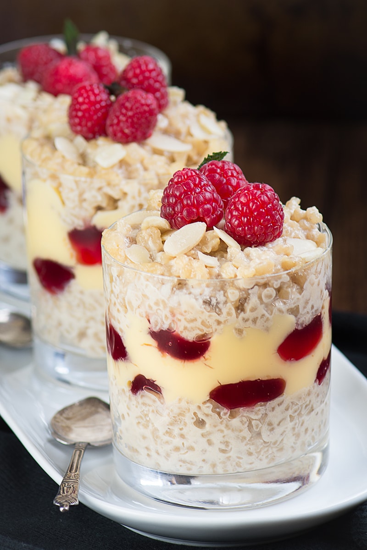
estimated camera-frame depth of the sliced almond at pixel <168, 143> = 489 millimetres.
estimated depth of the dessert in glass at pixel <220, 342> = 380 millimetres.
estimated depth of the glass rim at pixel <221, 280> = 374 millimetres.
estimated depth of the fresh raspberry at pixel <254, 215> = 384 millimetres.
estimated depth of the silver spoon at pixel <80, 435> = 449 millimetres.
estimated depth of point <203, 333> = 380 millimetres.
